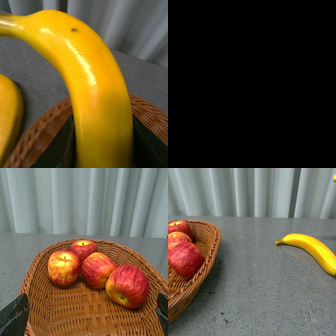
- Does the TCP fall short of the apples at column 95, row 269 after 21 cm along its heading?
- no
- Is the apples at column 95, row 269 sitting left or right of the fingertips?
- right
